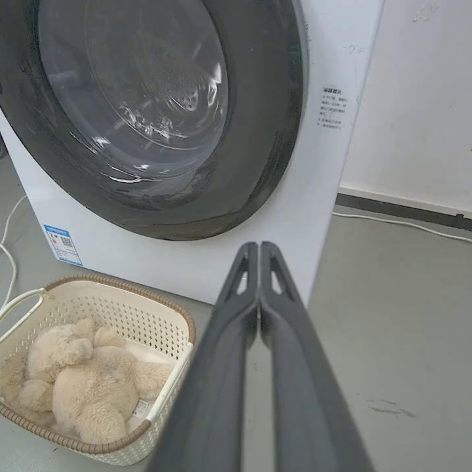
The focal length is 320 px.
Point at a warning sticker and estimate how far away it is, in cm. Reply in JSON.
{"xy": [333, 99], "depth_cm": 37.4}
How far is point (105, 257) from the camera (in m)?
0.71
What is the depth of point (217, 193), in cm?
45.4
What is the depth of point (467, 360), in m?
0.65
